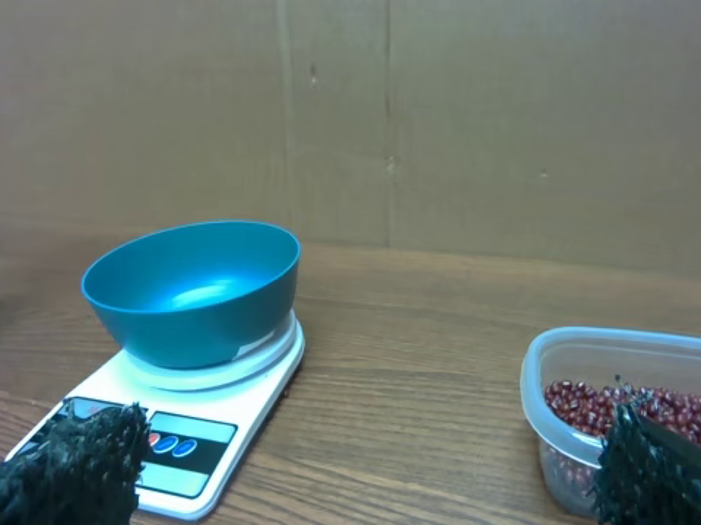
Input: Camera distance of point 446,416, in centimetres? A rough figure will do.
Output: about 35 cm
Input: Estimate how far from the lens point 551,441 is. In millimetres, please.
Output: about 245 mm
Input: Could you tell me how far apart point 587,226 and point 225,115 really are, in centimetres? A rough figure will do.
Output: about 50 cm
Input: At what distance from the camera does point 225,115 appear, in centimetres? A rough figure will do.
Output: about 66 cm
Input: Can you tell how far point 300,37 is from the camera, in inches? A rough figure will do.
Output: about 23 in
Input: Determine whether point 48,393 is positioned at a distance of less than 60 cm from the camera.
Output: yes
